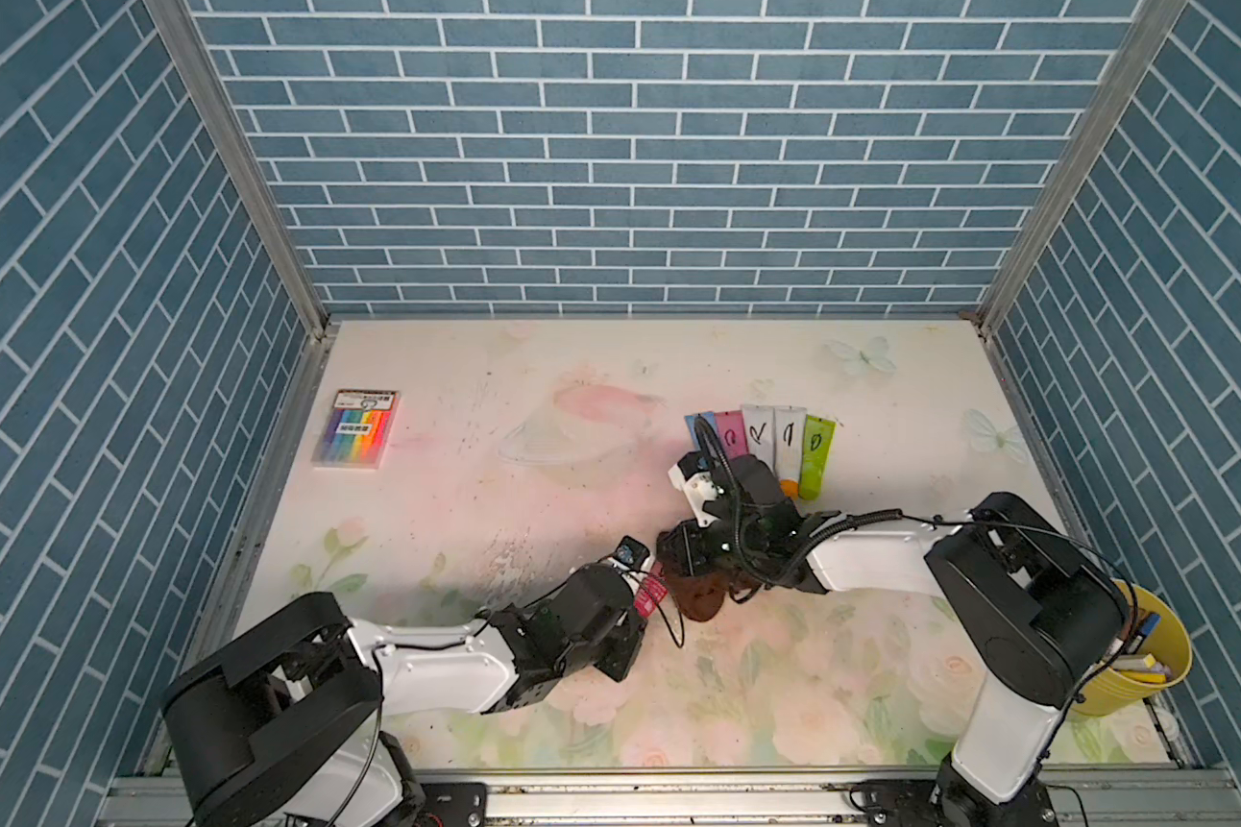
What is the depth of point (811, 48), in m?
0.91
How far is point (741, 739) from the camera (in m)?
0.81
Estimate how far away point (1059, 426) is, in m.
1.10
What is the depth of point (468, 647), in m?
0.58
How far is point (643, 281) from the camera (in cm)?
121.8
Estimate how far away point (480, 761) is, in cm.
79.2
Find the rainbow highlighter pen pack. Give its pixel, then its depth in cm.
(357, 425), 106.9 cm
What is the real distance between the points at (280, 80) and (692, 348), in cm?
71.6
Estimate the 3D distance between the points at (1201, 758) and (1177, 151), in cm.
72.4
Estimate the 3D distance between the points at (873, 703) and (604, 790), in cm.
32.9
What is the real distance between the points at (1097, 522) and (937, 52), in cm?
68.3
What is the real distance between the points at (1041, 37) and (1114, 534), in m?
0.67
